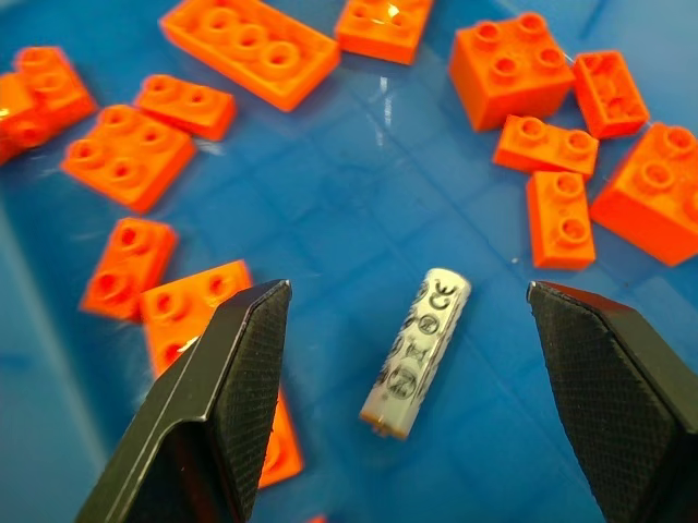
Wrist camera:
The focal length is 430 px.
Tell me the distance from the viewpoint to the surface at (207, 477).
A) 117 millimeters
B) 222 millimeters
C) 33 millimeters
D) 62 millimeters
D

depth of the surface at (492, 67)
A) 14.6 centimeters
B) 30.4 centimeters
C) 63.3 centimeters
A

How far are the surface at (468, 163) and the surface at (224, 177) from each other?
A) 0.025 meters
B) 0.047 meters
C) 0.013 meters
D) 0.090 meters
D

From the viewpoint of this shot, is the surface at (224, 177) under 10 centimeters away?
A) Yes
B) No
B

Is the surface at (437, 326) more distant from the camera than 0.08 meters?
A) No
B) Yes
B

